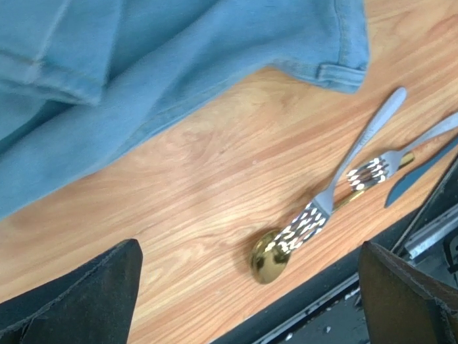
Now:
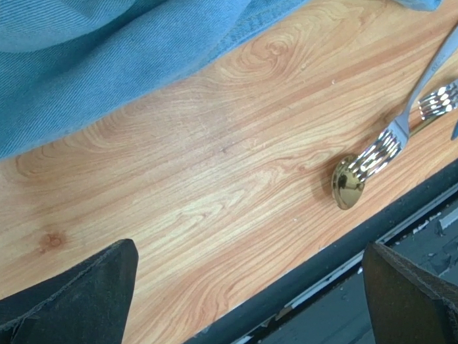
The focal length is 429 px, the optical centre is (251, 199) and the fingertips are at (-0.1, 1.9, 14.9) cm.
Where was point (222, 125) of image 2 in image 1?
[139, 209]
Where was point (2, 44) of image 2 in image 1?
out of view
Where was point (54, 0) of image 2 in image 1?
out of view
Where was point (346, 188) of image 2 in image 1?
[271, 260]
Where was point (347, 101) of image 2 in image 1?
[270, 179]
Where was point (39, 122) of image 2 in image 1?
out of view
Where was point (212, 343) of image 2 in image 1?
out of view
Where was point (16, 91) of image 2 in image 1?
out of view
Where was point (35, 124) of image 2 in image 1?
out of view
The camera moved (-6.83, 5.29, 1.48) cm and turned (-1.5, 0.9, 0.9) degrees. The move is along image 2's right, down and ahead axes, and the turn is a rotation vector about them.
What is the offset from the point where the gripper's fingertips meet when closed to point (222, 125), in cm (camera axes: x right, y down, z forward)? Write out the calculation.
In image 1: (139, 209)
Lens distortion: small
Without the rotation = (139, 209) rotated by (1.5, -0.9, -0.9) degrees = (132, 200)
Disparity in x = 132 - 222 = -90 px
Pixels from centre = 132 - 251 = -119 px
Depth = (focal length * move right - pixels from centre * move ahead) / disparity = (429 * (-6.83) - (-119) * 1.48) / (-90) = (-2930.07 - (-176.12)) / (-90) = -2753.95 / (-90) = 30.6 cm
Right of the camera = (x - centre x) * depth / focal length = (222 - 251) * 30.6 / 429 = -2.1 cm
Down from the camera = (y - centre y) * depth / focal length = (125 - 199) * 30.6 / 429 = -5.3 cm
Offset = (right, down, depth) - fingertips = (-2.1, -5.3, 30.6) - (-0.1, 1.9, 14.9) = (-2.0, -7.2, 15.7) cm
Is that point where the fingertips would close? no
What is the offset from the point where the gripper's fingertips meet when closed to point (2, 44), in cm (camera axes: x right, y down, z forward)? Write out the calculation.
In image 1: out of view, so can't triangulate
Depth: about 18.7 cm
Right of the camera: about -11.0 cm
Down from the camera: about -6.8 cm
Offset = (right, down, depth) - fingertips = (-11.0, -6.8, 18.7) - (-0.1, 1.9, 14.9) = (-10.9, -8.7, 3.8) cm
Is that point where the fingertips would close? no
